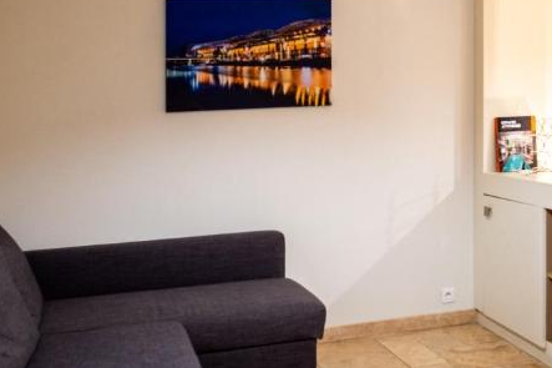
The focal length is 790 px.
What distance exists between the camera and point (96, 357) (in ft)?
9.89

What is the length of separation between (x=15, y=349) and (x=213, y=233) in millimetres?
1798

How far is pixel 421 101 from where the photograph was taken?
4679 millimetres

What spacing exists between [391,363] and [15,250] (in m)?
1.91

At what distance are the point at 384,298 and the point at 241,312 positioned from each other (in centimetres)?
132

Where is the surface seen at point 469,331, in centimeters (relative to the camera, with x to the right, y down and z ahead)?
(116, 89, 464)

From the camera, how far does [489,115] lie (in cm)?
454

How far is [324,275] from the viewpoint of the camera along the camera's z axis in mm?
4619

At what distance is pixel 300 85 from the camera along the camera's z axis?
4.52 meters

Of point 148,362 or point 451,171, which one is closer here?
point 148,362

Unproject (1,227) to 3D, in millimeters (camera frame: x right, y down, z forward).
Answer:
(-1274, 205, 3970)

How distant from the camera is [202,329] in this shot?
3.58m

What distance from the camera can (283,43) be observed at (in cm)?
448

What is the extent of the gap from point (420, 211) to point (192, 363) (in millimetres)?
2175

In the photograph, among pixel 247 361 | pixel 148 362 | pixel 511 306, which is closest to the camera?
pixel 148 362

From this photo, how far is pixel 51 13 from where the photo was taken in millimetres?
4313

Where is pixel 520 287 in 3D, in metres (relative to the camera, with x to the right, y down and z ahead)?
(1.33, 0.57, 4.17)

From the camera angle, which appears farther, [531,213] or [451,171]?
[451,171]

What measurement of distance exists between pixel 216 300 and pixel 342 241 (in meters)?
1.09

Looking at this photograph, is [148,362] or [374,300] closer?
[148,362]

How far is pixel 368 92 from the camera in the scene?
4.61 m

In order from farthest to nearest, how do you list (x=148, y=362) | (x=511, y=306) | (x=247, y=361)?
(x=511, y=306), (x=247, y=361), (x=148, y=362)

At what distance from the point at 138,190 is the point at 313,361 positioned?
4.63 feet
